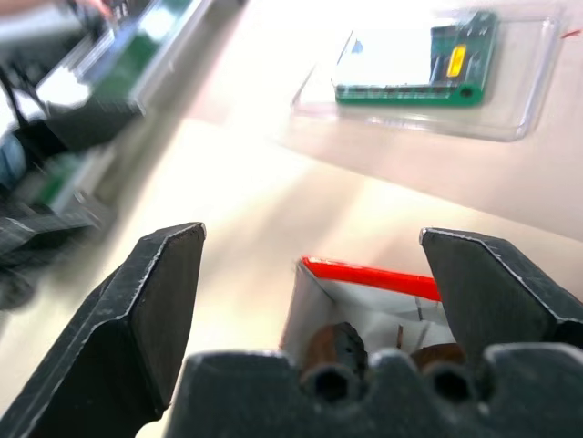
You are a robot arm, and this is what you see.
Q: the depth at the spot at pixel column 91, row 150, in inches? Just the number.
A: 7.4
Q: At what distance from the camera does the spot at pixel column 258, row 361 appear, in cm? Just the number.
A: 5.1
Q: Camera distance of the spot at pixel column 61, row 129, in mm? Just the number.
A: 181
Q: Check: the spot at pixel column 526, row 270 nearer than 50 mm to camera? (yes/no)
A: no
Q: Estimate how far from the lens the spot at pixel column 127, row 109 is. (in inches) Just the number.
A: 7.3
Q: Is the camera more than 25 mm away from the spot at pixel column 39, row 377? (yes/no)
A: yes
